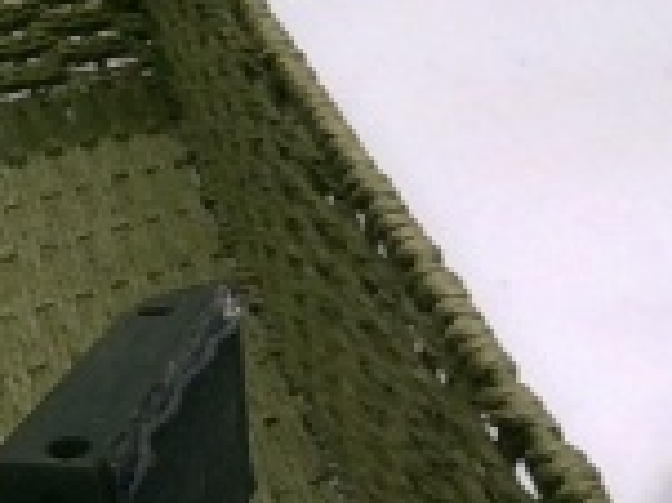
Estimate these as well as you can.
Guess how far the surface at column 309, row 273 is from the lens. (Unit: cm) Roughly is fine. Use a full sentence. From the look of it, the surface at column 309, row 273 is 23cm from the camera.
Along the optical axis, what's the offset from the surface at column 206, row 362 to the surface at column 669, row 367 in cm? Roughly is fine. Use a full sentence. Along the depth axis, the surface at column 669, row 367 lies beyond the surface at column 206, row 362 by 20cm.
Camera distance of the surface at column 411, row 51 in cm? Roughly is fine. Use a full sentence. The range from the camera to the surface at column 411, row 51 is 43cm.
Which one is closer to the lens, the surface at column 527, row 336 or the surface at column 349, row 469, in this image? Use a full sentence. Comparing the surface at column 527, row 336 with the surface at column 349, row 469, the nearer to the camera is the surface at column 349, row 469.
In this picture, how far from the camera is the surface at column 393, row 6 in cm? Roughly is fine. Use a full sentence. From the viewpoint of this photo, the surface at column 393, row 6 is 46cm away.
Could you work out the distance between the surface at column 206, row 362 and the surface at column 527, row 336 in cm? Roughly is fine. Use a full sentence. distance from the surface at column 206, row 362 to the surface at column 527, row 336 is roughly 22cm
